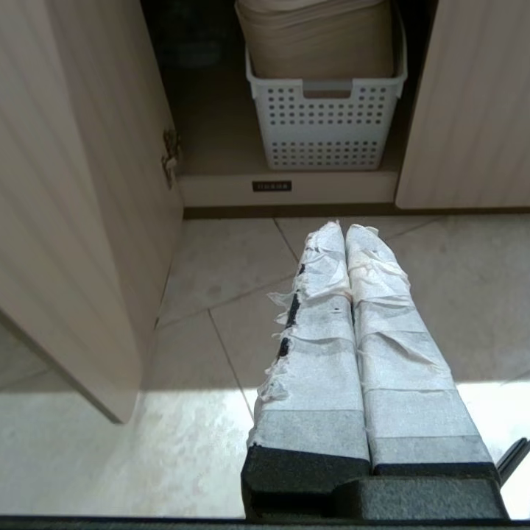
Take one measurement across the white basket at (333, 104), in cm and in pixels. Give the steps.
Actual span ≈ 24.1 cm
Edge pixels: (258, 119), (400, 92)
Span in pixels = √((400 - 258)² + (119 - 92)²) = 145 px
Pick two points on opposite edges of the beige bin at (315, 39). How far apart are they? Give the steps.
Actual span ≈ 23.5 cm
Edge pixels: (246, 39), (391, 39)
Span in pixels = 391 - 246 = 145 px
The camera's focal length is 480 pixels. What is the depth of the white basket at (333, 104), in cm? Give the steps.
Depth = focal length × actual span / span in pixels = 480 × 24.1 / 145 = 79.8 cm
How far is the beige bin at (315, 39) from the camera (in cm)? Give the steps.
Depth = focal length × actual span / span in pixels = 480 × 23.5 / 145 = 77.8 cm
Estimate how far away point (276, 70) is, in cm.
76.4
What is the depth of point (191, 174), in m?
0.910
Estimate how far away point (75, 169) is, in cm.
51.8
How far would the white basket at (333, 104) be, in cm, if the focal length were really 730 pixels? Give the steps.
Depth = focal length × actual span / span in pixels = 730 × 24.1 / 145 = 121.3 cm
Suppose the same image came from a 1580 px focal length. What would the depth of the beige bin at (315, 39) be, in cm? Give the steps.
Depth = focal length × actual span / span in pixels = 1580 × 23.5 / 145 = 256.1 cm
